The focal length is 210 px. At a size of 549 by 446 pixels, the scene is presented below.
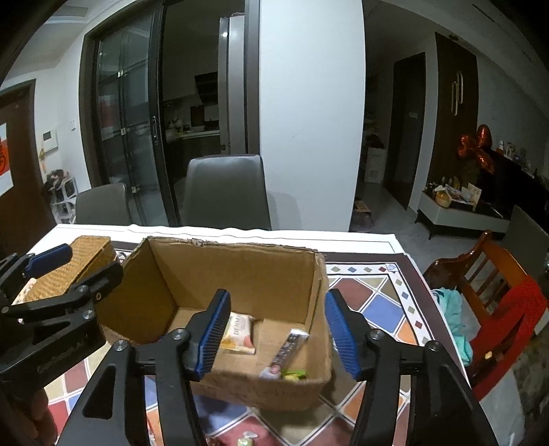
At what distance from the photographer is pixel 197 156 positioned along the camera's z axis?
3076 mm

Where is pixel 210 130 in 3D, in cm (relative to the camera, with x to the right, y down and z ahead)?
(-107.4, -167.9, 295.3)

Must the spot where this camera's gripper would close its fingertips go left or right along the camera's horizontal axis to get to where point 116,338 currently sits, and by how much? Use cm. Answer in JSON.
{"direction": "left", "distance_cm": 13.9}

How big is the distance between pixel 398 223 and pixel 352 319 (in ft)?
7.91

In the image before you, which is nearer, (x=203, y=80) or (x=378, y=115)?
(x=203, y=80)

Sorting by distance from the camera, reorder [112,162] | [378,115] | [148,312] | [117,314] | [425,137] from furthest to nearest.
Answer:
[378,115], [425,137], [112,162], [148,312], [117,314]

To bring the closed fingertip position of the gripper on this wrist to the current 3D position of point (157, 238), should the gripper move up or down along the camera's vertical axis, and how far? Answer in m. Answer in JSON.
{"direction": "up", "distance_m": 0.034}

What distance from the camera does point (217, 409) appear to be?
19.5 centimetres

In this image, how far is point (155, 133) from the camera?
1.18 m

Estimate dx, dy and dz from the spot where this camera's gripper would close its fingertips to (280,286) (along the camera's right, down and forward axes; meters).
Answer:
(0.002, 0.027, 0.134)

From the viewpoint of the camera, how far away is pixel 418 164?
200.4 centimetres

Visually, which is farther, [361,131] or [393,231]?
[393,231]

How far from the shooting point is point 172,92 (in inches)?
101.91

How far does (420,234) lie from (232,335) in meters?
2.28

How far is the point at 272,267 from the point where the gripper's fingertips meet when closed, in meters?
0.12

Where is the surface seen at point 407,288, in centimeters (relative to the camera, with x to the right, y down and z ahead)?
(26.7, 10.8, 37.0)

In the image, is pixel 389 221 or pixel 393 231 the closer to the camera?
pixel 393 231

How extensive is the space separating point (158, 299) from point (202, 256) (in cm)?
11.5

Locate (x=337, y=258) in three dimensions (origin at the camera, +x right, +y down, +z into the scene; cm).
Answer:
(13.3, 4.9, 46.0)

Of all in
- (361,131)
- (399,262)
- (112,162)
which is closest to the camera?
(399,262)

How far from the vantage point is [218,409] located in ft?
0.64

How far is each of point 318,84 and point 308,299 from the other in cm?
113.7

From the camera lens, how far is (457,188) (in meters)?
1.67

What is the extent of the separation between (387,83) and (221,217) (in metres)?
3.31

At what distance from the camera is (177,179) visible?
302.1cm

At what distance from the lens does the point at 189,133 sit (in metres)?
2.95

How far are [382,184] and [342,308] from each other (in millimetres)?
3584
